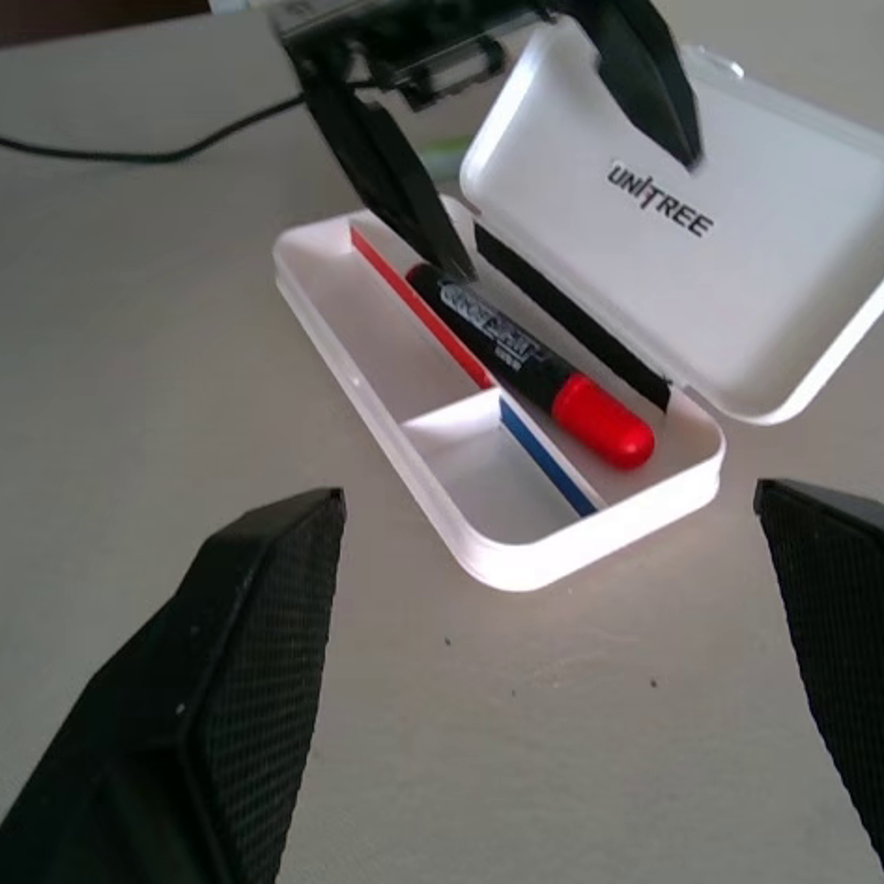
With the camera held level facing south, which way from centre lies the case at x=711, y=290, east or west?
west
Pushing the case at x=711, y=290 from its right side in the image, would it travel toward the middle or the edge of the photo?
the middle
